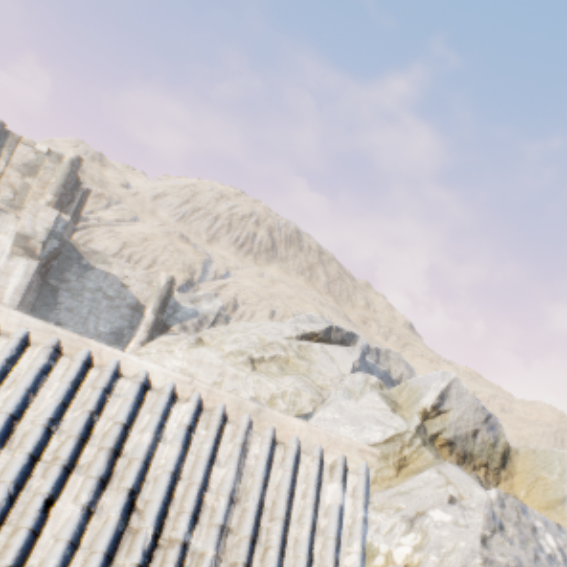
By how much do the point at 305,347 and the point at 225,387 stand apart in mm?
6009

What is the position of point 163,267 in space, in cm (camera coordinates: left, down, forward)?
(1400, -134, 7623)

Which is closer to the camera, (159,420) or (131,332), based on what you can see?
(159,420)

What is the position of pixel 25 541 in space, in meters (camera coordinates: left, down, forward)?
(1.26, 1.29, 3.03)

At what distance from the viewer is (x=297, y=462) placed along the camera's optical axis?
409 cm

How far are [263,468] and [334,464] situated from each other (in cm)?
57

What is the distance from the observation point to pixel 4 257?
3443cm

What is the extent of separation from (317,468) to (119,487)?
1320 mm

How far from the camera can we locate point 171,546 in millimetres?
3293

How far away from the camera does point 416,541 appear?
15.9 metres

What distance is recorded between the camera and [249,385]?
32640 mm

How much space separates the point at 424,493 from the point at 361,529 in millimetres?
19526

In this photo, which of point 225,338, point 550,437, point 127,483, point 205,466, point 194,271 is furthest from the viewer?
point 194,271

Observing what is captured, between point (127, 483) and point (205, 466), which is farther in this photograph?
point (205, 466)

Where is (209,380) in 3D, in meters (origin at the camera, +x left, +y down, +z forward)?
(3.91, 5.53, 33.80)

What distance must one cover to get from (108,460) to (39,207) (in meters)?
33.9

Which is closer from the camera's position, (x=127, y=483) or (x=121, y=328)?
(x=127, y=483)

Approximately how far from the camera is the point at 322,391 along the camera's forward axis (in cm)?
3175

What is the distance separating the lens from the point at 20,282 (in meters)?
34.3

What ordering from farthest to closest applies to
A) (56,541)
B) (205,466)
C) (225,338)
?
(225,338)
(205,466)
(56,541)

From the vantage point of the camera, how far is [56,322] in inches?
1461

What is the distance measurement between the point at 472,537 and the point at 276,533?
13.8m

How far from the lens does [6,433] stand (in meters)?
3.45
